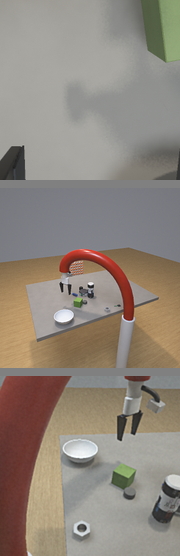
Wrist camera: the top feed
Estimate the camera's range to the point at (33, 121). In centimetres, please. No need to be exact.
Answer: 25 centimetres or so.
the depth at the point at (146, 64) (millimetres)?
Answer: It's about 240 millimetres away.
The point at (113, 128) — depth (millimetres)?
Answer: It's roughly 255 millimetres from the lens.
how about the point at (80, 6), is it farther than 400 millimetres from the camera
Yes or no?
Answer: No.
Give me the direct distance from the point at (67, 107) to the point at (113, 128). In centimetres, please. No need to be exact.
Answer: approx 4 centimetres
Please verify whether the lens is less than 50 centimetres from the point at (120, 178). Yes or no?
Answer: Yes.
